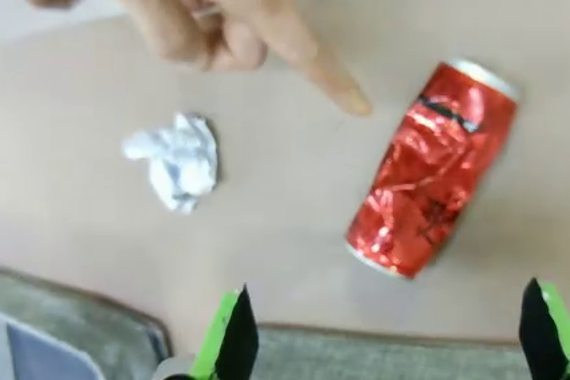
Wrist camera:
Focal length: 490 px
the crushed red aluminium can located at (449, 137) width (real) (cm) = 5.6
viewer distance to the crushed red aluminium can located at (449, 137) (cm) = 26.4
length (the crushed red aluminium can located at (449, 137)) (cm) = 12.4
